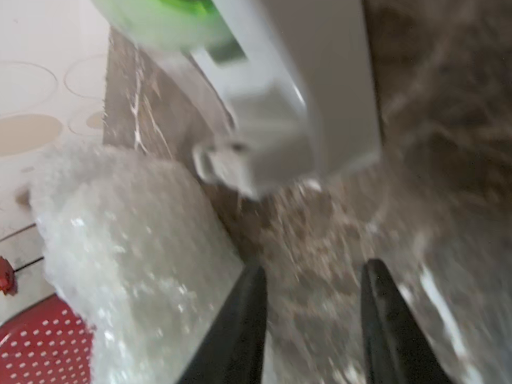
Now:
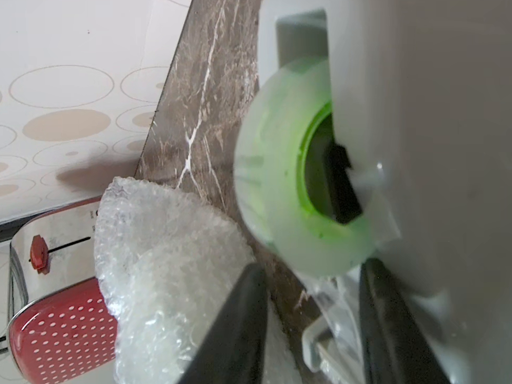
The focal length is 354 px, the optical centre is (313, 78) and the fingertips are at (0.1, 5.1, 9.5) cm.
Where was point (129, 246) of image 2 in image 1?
[68, 192]
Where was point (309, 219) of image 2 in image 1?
out of view
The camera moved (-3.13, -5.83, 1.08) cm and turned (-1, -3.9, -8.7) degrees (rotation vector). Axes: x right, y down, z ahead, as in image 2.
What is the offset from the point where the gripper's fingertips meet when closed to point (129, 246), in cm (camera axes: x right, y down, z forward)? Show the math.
Same point in image 1: (68, 192)
Lens distortion: small
Corrected for the turn = (68, 192) rotated by (1, 3.9, 8.7) degrees = (90, 146)
Disparity in y = 146 - 246 = -100 px
Pixels from centre = 146 - 78 = 68 px
Depth = (focal length × move down - pixels from centre × move ahead) / disparity = (354 × (-5.83) - 68 × 1.08) / (-100) = (-2063.82 - 73.44) / (-100) = -2137.26 / (-100) = 21.4 cm
Right of the camera ≈ -11.2 cm
Down from the camera ≈ 9.5 cm
From the fingertips = (right, down, depth) - fingertips = (-11.2, 9.5, 21.4) - (0.1, 5.1, 9.5) = (-11.3, 4.4, 11.9) cm
If I closed now, would that point be between the fingertips? no
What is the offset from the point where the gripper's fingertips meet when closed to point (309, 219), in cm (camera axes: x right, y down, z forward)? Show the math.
Same point in image 1: out of view, so can't triangulate
Depth by eye ≈ 8.1 cm
Right of the camera ≈ -0.1 cm
Down from the camera ≈ 3.0 cm
From the fingertips = (right, down, depth) - fingertips = (-0.1, 3.0, 8.1) - (0.1, 5.1, 9.5) = (-0.2, -2.1, -1.4) cm
If I closed now, would that point be between the fingertips? no
